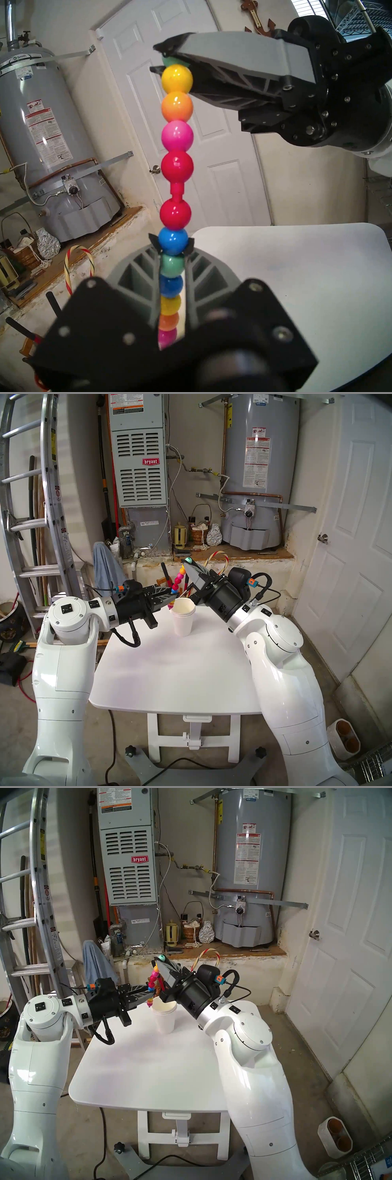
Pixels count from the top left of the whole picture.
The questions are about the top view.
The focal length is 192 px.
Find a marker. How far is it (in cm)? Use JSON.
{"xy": [177, 165], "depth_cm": 11.4}
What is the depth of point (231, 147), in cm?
119.9
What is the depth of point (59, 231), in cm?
132.2
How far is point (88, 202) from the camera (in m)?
1.318
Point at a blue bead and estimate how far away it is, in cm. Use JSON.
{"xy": [172, 242], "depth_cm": 12.0}
